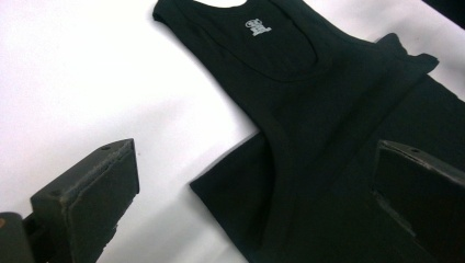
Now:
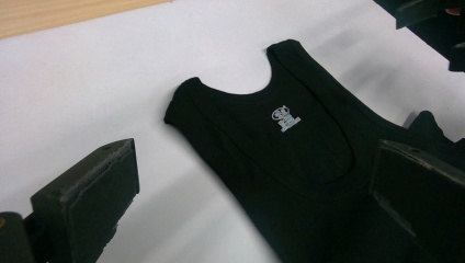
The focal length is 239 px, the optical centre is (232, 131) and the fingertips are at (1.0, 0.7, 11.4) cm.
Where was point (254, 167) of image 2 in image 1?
[227, 54]
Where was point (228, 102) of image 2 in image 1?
[208, 11]
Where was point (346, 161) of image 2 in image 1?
[309, 60]
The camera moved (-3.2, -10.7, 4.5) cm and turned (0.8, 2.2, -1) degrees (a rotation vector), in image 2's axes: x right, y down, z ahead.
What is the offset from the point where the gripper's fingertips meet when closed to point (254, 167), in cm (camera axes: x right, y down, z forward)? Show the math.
Match in image 1: (227, 54)
Lens distortion: small
With the camera's turn undone = (227, 54) rotated by (-0.8, -2.2, 1) degrees = (219, 57)
Shift in y = 57 - 167 = -110 px
Pixels from centre = 57 - 131 = -74 px
Depth = (focal length * move down - pixels from centre * move ahead) / shift = (239 * (-10.7) - (-74) * 4.5) / (-110) = (-2557.3 - (-333)) / (-110) = -2224.3 / (-110) = 20.2 cm
Right of the camera = (x - centre x) * depth / focal length = (254 - 232) * 20.2 / 239 = 1.9 cm
Down from the camera = (y - centre y) * depth / focal length = (167 - 131) * 20.2 / 239 = 3.0 cm
Offset = (right, down, depth) - fingertips = (1.9, 3.0, 20.2) - (1.0, 0.7, 11.4) = (0.9, 2.3, 8.8) cm
Between the fingers? no
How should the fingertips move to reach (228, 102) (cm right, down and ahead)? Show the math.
Match in image 1: (208, 11)
Lens distortion: small
With the camera's turn undone = (208, 11) rotated by (-0.8, -2.2, 1) degrees = (201, 14)
Shift in y = 14 - 102 = -88 px
Pixels from centre = 14 - 131 = -117 px
Depth = (focal length * move down - pixels from centre * move ahead) / shift = (239 * (-10.7) - (-117) * 4.5) / (-88) = (-2557.3 - (-526.5)) / (-88) = -2030.8 / (-88) = 23.1 cm
Right of the camera = (x - centre x) * depth / focal length = (228 - 232) * 23.1 / 239 = -0.4 cm
Down from the camera = (y - centre y) * depth / focal length = (102 - 131) * 23.1 / 239 = -2.8 cm
Offset = (right, down, depth) - fingertips = (-0.4, -2.8, 23.1) - (1.0, 0.7, 11.4) = (-1.4, -3.5, 11.7) cm
Between the fingers? no
